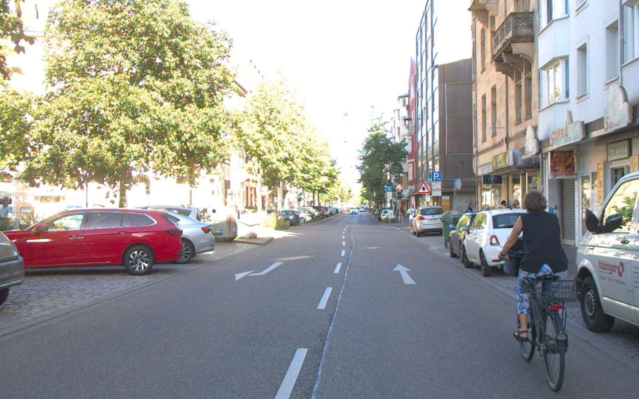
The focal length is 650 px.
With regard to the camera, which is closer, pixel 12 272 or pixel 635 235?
pixel 635 235

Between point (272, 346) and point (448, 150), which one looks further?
point (448, 150)

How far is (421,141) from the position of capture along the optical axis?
78.8 m

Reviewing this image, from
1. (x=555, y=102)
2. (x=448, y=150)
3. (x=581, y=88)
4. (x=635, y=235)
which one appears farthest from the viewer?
(x=448, y=150)

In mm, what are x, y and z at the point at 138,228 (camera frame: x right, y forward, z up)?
(-4185, 14784, -630)

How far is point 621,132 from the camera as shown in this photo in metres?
18.4

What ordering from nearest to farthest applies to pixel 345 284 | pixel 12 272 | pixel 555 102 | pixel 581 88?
1. pixel 12 272
2. pixel 345 284
3. pixel 581 88
4. pixel 555 102

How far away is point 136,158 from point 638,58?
632 inches

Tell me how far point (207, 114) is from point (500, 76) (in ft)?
56.3

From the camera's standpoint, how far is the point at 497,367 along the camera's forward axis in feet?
20.9

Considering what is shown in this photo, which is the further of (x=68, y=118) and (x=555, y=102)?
(x=555, y=102)

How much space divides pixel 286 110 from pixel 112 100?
1135 inches

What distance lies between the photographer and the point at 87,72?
75.8 ft

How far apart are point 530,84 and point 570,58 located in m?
6.52

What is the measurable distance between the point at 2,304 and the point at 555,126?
62.3 feet

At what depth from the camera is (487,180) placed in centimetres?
3273

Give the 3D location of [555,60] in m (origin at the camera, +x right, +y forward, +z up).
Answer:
(8.38, 23.18, 4.72)

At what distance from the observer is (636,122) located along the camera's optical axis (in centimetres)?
1522

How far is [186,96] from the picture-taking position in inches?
978

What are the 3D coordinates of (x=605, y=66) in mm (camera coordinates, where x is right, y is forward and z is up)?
(8389, 19161, 3725)

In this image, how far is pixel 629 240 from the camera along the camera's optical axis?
23.4ft

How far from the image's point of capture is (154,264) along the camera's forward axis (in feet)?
48.3

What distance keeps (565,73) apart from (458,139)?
38105 millimetres
